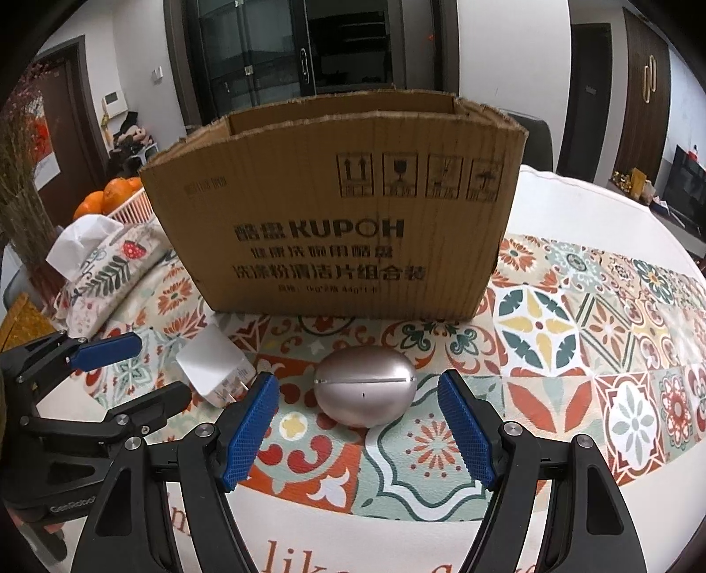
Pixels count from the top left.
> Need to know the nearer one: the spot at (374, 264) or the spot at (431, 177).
the spot at (431, 177)
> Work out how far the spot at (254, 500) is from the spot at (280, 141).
7.8 inches
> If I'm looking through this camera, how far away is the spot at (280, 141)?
4.3 inches
